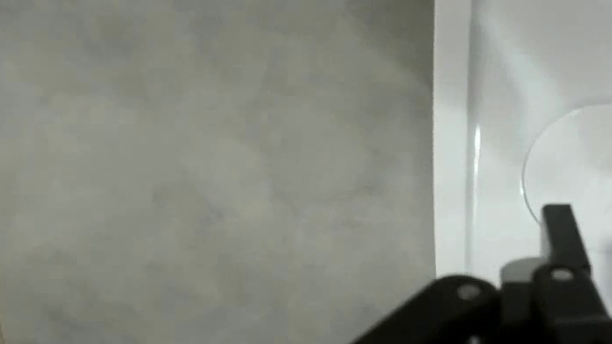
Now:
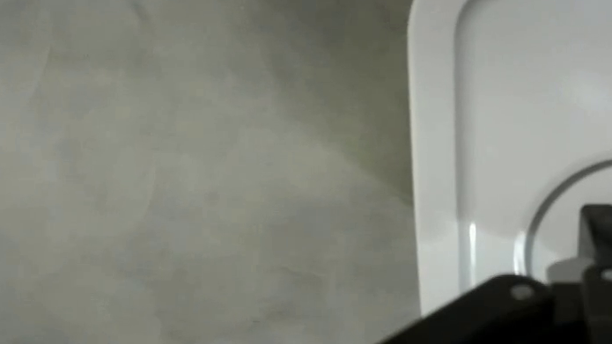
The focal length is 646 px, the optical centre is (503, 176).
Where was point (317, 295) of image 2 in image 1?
[398, 171]
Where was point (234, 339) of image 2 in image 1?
[329, 201]
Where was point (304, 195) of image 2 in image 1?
[391, 80]
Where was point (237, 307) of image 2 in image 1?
[332, 174]
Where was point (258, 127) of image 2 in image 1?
[355, 14]
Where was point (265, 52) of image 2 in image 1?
out of view
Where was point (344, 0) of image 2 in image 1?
out of view
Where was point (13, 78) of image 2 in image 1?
out of view
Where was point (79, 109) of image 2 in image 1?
out of view
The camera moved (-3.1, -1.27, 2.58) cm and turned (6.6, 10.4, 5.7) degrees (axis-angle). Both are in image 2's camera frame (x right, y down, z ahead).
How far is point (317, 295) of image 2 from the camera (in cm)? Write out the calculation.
Same point in image 1: (398, 171)
Lens distortion: small
With the camera's turn undone = (398, 171) rotated by (-6.6, -10.4, -5.7) degrees = (275, 264)
Parallax in x = 275 − 317 = -42 px
Pixels from centre = 275 − 503 = -228 px
Depth = (focal length × move right − pixels from centre × move ahead) / parallax = (646 × (-3.1) − (-228) × 2.58) / (-42) = (-2002.6 − (-588.24)) / (-42) = -1414.36 / (-42) = 33.7 cm
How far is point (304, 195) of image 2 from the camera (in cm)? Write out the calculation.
Same point in image 1: (391, 80)
Lens distortion: small
With the camera's turn undone = (391, 80) rotated by (-6.6, -10.4, -5.7) degrees = (261, 170)
Parallax in x = 261 − 304 = -43 px
Pixels from centre = 261 − 503 = -242 px
Depth = (focal length × move right − pixels from centre × move ahead) / parallax = (646 × (-3.1) − (-242) × 2.58) / (-43) = (-2002.6 − (-624.36)) / (-43) = -1378.24 / (-43) = 32.1 cm
